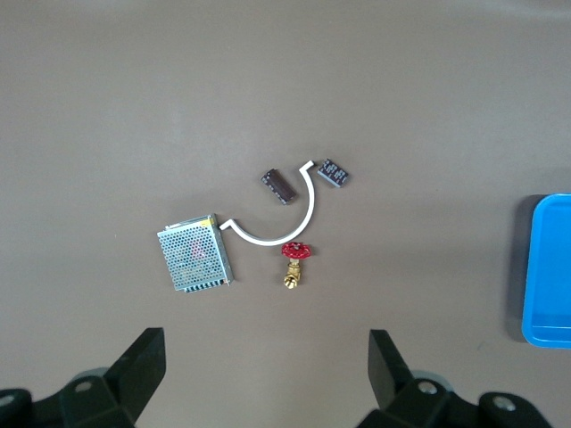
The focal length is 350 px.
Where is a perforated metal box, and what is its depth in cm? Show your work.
Pixel: (191, 242)
Edges: (185, 221), (205, 288)
Span in pixels = √((205 − 185)² + (288 − 221)²) = 70 px
Real span ≈ 12.5 cm
Distance = focal length × real span ÷ span in pixels = 350 × 12.5 ÷ 70 = 62.5 cm
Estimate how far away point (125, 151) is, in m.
0.625
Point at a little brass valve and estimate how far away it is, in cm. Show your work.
Pixel: (294, 250)
Edges: (296, 242), (296, 285)
Span in pixels = 285 − 242 = 43 px
Real span ≈ 7.5 cm
Distance = focal length × real span ÷ span in pixels = 350 × 7.5 ÷ 43 = 61.0 cm
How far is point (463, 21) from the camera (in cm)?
55.5
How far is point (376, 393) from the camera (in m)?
0.134
